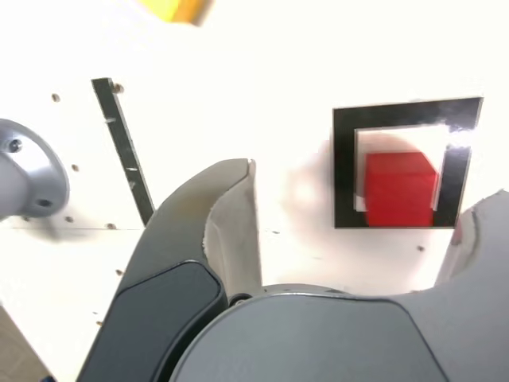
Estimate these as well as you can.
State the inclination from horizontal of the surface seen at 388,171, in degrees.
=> 88
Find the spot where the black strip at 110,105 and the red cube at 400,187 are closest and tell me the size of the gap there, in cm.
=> 19.4
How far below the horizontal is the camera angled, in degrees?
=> 59
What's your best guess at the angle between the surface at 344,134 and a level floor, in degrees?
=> 0
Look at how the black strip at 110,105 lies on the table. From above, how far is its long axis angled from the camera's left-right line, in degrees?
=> 81
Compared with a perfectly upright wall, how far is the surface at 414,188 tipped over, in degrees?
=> 87
